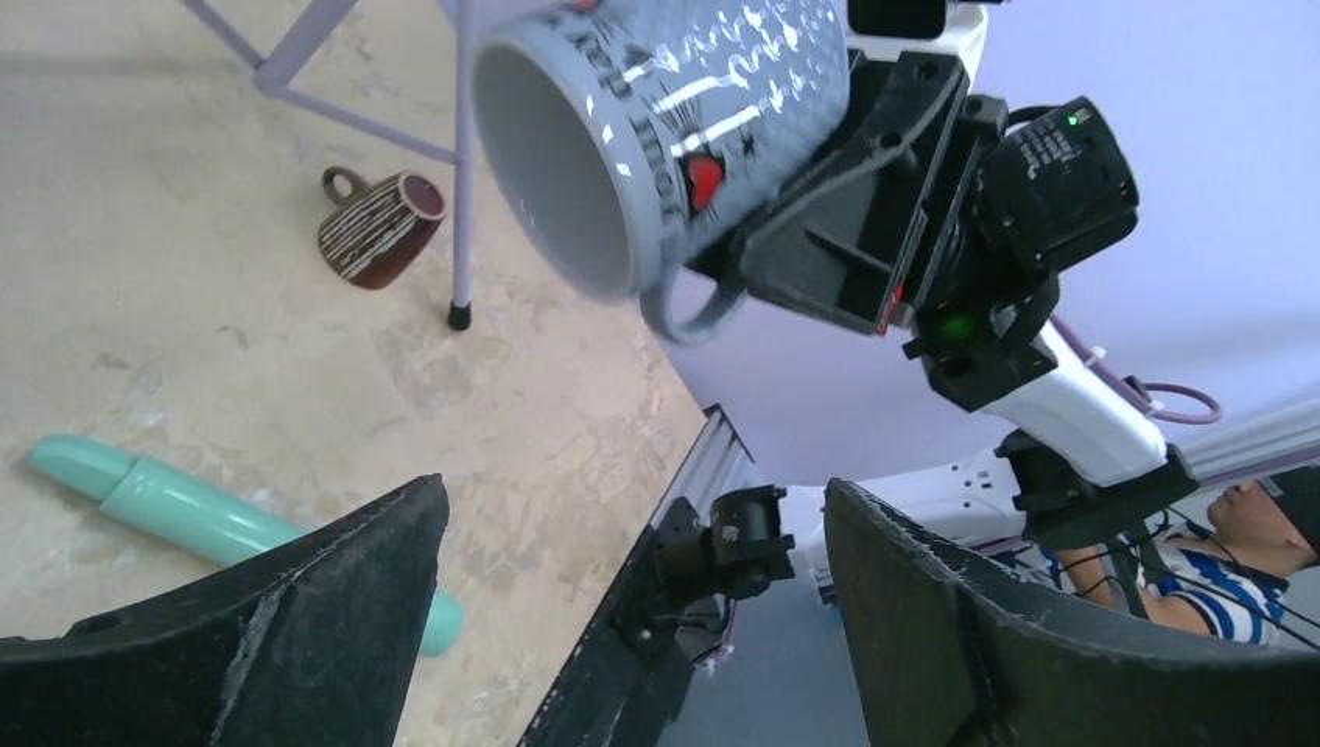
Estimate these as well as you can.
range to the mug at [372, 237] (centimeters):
48.7
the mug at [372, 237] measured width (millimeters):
87
